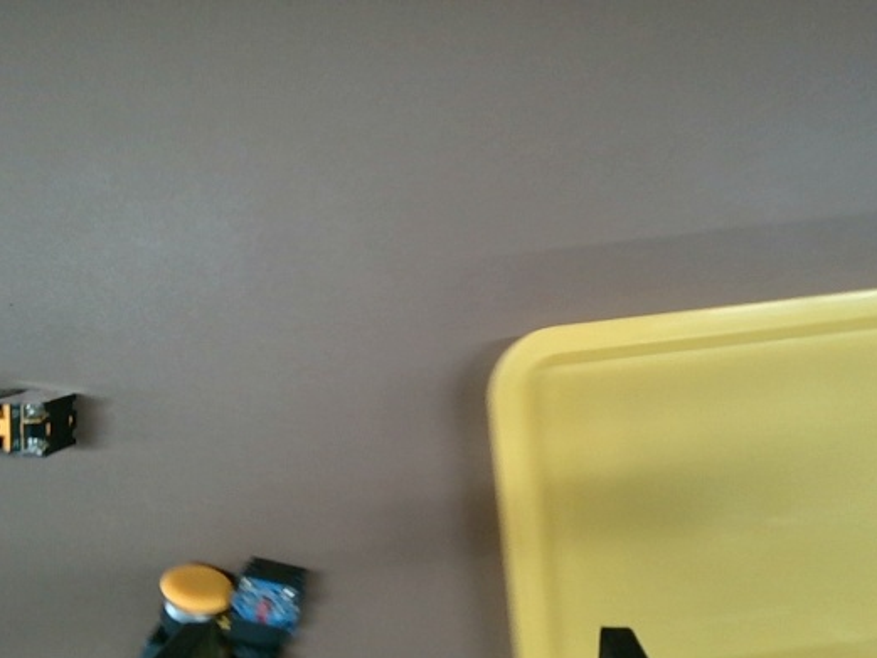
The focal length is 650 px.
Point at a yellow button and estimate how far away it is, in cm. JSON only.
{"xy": [194, 588], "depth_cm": 35.5}
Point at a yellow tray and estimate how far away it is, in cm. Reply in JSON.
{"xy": [751, 487], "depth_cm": 38.4}
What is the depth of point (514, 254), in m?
0.36
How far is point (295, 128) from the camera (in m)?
0.34
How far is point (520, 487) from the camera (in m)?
0.35
